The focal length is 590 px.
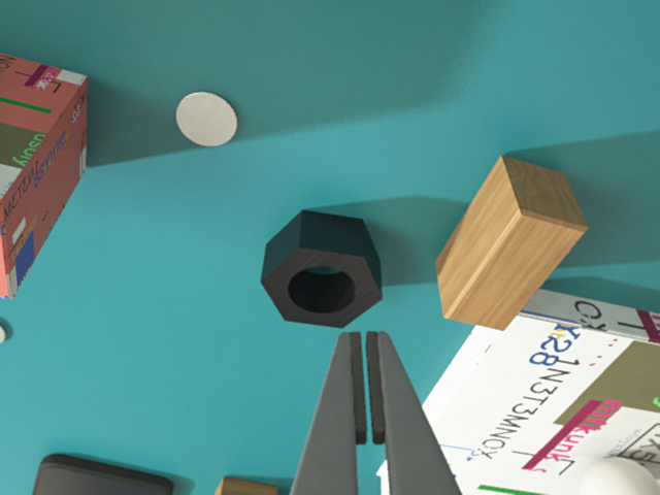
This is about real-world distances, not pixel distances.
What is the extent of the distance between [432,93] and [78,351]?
0.648 ft

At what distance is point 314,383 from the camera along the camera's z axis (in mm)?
286

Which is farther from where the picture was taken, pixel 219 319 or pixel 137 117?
pixel 219 319

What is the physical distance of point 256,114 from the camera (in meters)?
0.187

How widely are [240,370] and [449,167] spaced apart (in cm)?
14.4

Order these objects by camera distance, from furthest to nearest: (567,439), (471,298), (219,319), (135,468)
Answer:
(135,468)
(567,439)
(219,319)
(471,298)

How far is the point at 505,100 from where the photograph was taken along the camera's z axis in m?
0.182

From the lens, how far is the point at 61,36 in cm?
17.1

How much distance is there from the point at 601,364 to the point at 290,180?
149 mm

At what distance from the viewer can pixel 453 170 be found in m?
0.200

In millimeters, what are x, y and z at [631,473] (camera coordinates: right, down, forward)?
(139, 105, 274)

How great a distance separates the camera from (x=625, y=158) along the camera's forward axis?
0.639 ft

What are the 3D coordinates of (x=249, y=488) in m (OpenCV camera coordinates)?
(-0.048, 0.143, 0.351)

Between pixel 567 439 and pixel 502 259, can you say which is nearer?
pixel 502 259

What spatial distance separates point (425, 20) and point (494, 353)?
13.6 centimetres

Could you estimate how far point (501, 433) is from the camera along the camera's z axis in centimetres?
28.2

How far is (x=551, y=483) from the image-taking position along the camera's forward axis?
314 mm
